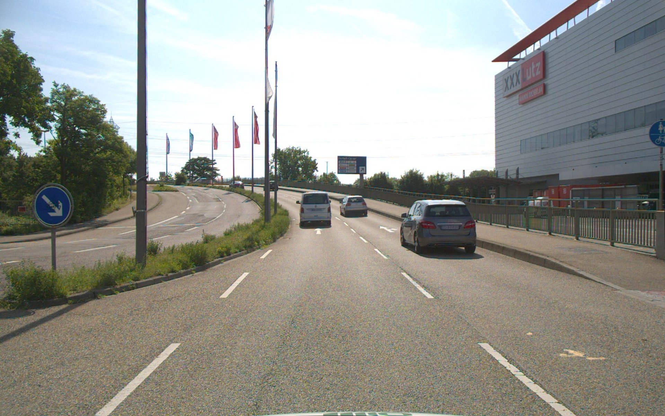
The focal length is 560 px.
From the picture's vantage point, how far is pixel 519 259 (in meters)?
13.7

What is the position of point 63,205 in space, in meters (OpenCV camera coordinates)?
(-4.47, 0.01, 9.10)

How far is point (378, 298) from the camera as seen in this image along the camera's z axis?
8.61 meters

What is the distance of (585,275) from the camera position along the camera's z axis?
11.0 metres

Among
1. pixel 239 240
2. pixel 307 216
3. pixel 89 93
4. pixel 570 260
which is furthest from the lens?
pixel 89 93

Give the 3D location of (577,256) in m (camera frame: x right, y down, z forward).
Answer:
(5.41, 1.11, 12.62)

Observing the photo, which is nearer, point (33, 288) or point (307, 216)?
point (33, 288)

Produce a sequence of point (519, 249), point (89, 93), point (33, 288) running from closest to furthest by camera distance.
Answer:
point (33, 288) < point (519, 249) < point (89, 93)

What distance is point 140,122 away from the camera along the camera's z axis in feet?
37.9

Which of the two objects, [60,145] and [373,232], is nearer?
[373,232]

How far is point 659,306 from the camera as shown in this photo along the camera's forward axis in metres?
8.01

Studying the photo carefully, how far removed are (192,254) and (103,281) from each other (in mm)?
3118

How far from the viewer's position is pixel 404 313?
24.9 feet

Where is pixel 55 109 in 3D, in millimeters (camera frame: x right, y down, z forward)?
(-21651, -6960, 42880)

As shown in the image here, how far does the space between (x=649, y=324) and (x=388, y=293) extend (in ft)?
12.0

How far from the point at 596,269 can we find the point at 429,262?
355cm

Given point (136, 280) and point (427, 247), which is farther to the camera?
point (427, 247)

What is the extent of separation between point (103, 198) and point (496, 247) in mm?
40549

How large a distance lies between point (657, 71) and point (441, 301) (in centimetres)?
7052

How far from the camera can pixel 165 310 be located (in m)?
7.60

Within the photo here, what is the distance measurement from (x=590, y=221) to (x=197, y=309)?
13.2m

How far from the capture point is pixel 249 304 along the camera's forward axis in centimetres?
806

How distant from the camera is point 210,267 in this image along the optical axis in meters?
11.9
